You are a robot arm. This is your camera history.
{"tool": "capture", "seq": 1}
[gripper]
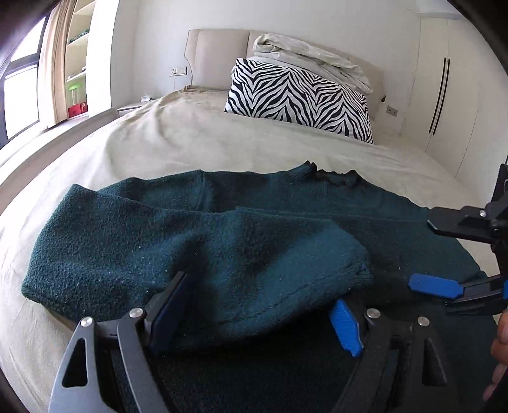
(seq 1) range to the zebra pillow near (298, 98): 0.592 metres
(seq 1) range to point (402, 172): 0.415 metres
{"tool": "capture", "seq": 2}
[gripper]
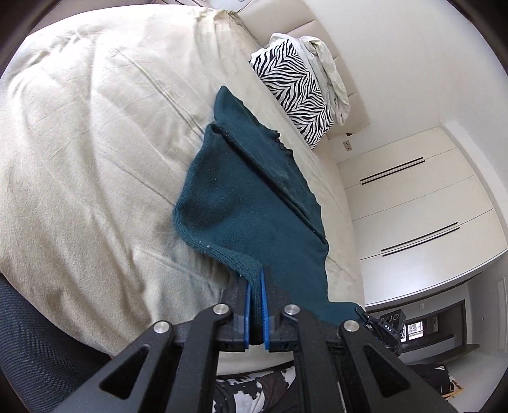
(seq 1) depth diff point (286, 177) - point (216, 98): -0.694 metres
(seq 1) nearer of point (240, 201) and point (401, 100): point (240, 201)
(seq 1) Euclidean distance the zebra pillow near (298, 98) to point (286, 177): 0.523 metres
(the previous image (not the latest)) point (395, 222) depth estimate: 0.208 metres
